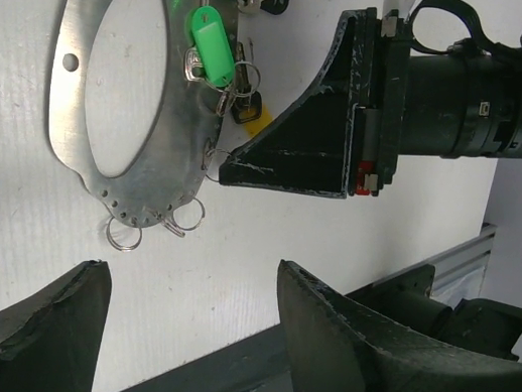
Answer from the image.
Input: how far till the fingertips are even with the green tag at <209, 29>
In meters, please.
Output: Roughly 0.178 m ahead of the tips.
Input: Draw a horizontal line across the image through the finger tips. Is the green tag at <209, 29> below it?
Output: No.
